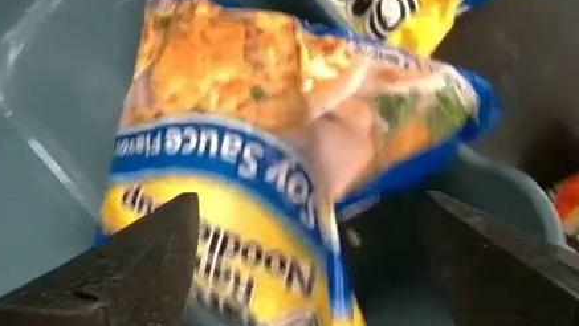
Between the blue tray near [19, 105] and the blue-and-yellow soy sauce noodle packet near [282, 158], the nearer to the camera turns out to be the blue-and-yellow soy sauce noodle packet.
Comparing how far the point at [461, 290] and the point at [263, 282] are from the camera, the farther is the point at [263, 282].
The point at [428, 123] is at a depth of 0.095 m.
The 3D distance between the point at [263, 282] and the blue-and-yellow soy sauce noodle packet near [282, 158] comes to 0.035 m.
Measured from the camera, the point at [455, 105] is 0.094 m away.
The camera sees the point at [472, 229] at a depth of 0.085 m.
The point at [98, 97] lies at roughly 0.181 m from the camera.
